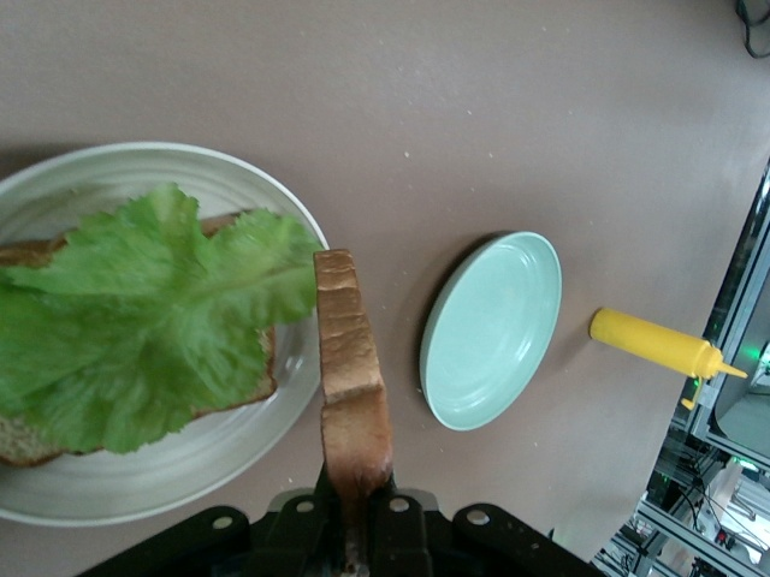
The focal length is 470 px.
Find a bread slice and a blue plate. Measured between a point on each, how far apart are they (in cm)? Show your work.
Bread slice: at (22, 450), depth ≈ 20.9 cm
Blue plate: at (490, 325), depth ≈ 46.9 cm
Difference across the image ≈ 27.1 cm
Depth difference = 46.9 - 20.9 = 26.0 cm
Distance = sqrt(difference across the image^2 + depth difference^2) = sqrt(27.1^2 + 26.0^2) = 37.6 cm
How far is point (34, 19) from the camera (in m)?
0.183
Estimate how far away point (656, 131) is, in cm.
59.3
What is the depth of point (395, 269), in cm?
36.1
